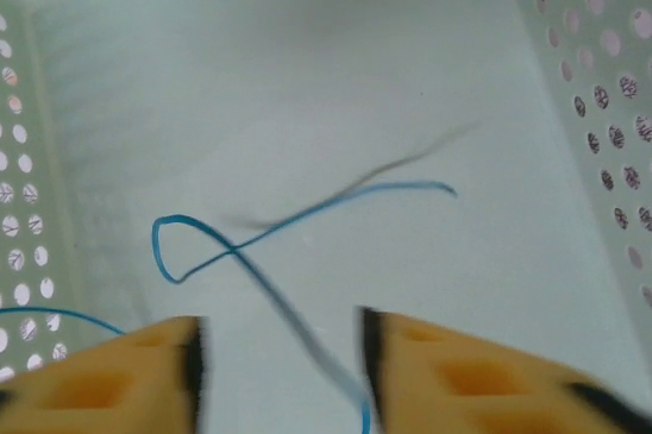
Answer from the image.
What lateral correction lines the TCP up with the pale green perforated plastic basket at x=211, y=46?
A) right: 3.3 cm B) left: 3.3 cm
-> B)
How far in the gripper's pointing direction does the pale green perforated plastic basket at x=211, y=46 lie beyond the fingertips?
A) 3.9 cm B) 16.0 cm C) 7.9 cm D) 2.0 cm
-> B)
